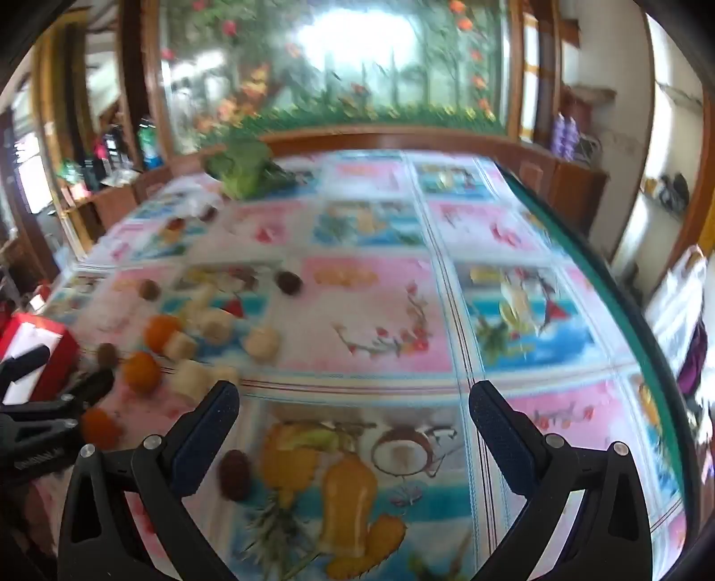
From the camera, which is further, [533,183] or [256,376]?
[533,183]

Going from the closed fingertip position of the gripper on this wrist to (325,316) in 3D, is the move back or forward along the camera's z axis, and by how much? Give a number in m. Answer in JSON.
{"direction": "forward", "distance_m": 0.037}

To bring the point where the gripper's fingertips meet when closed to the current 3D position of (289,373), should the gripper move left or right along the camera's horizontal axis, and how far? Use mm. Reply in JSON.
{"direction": "left", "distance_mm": 35}

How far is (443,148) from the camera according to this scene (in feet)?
3.45

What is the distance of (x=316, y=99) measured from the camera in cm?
100.9

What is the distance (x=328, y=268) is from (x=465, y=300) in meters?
0.10

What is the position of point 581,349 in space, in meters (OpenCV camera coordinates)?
(0.145, 0.030, 0.130)

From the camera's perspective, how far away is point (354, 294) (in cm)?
18.0

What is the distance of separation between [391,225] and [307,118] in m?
1.16

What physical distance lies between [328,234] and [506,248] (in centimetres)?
16.3

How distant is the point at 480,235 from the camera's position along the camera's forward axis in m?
0.23

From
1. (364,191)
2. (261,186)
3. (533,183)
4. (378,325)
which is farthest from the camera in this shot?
(533,183)

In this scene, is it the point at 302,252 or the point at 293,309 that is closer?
the point at 293,309

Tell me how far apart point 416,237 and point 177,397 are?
0.22 metres

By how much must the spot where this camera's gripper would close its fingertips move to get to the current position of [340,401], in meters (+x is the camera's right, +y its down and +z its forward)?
(-0.008, 0.010, -0.005)

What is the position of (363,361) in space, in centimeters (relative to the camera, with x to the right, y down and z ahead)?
(0.5, 3.1, 14.0)

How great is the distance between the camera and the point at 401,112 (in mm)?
1030

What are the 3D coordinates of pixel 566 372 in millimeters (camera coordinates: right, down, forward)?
(123, 40, 121)

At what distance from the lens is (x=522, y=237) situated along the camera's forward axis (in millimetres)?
234

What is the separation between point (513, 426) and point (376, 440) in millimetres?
60

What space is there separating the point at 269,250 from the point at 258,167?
0.752 ft

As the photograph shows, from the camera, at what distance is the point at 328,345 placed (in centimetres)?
15.0

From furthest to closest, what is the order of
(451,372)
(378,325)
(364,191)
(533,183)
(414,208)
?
(533,183), (364,191), (414,208), (378,325), (451,372)

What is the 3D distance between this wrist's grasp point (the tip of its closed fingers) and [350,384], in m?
0.005

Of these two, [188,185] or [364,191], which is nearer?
[364,191]

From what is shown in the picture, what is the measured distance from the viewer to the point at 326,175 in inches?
14.98

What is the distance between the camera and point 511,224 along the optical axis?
0.26 m
